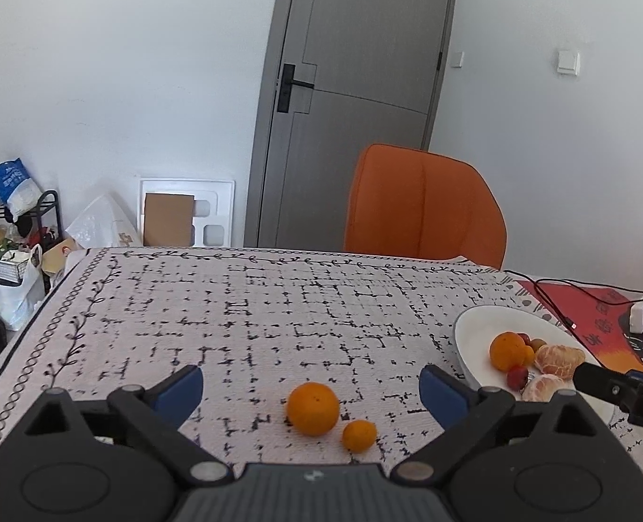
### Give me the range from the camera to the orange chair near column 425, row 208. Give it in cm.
Around 85.6 cm.

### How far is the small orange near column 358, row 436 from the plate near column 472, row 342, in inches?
Just about 7.2 in.

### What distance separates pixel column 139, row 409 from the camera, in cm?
Around 7.6 cm.

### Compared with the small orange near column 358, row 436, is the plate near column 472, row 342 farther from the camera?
yes

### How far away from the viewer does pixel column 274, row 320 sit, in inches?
It's roughly 13.9 in from the lens.

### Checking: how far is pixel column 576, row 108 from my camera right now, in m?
Pixel column 576, row 108 sits about 0.832 m away.

